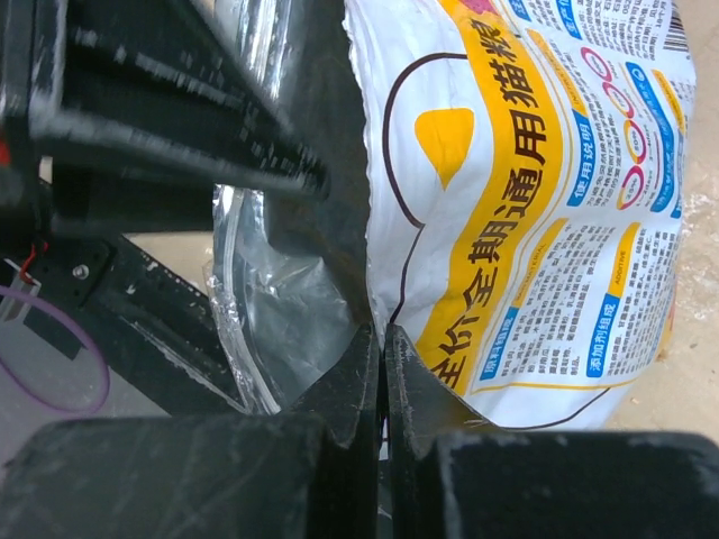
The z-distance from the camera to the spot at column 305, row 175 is 15.5cm.
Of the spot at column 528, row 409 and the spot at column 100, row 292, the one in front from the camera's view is the spot at column 528, row 409.
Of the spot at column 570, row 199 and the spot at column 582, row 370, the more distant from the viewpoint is the spot at column 582, row 370.
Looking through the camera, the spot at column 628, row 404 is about 37.0cm away.
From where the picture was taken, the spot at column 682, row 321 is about 35.9cm away.
